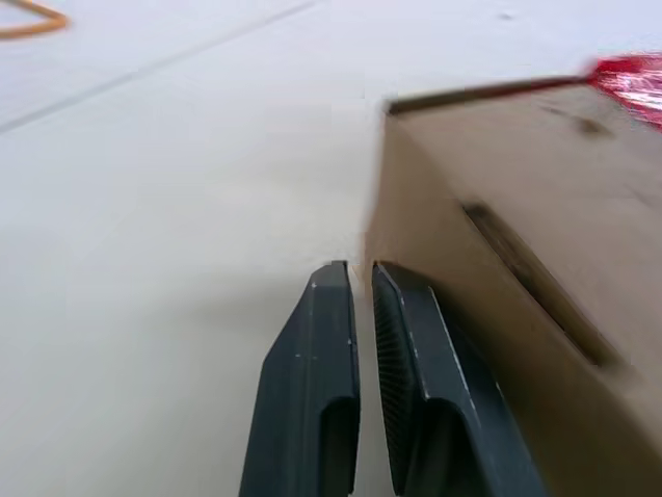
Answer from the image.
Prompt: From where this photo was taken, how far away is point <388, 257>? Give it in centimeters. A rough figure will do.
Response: 10

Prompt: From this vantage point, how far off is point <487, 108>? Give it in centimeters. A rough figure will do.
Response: 10

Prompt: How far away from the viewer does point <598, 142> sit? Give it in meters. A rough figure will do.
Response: 0.10

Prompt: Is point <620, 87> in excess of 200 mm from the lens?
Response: No

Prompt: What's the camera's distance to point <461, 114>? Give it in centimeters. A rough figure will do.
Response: 10

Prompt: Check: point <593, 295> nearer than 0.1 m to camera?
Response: Yes

